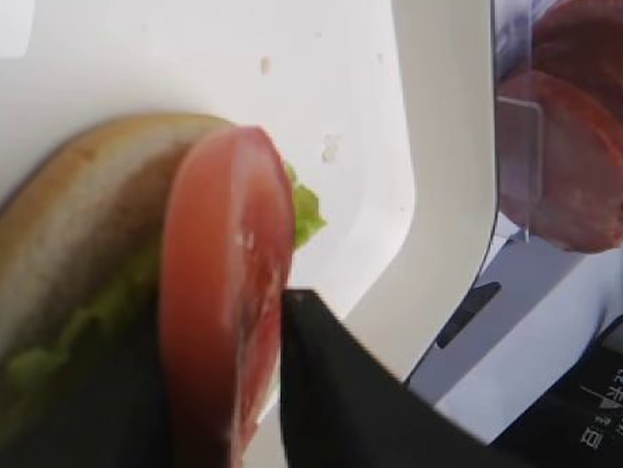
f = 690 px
* **the tomato slice range from camera (centimeters):** 9
* **in-plane offset from the gripper axis to the tomato slice (centimeters):** left 0 and up 3
